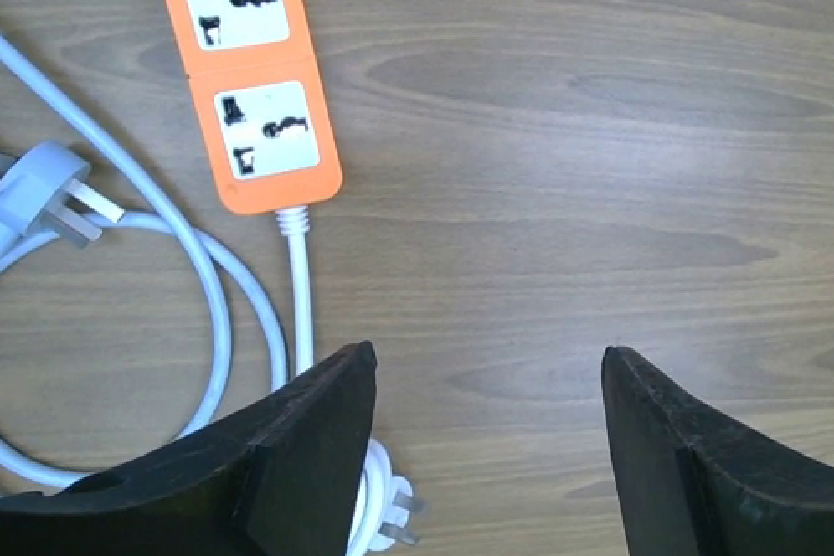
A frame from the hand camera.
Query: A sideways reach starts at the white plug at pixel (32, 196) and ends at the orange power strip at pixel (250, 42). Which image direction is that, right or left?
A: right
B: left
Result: A
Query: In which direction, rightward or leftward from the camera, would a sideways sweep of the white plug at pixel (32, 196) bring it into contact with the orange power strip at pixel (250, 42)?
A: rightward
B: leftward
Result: A
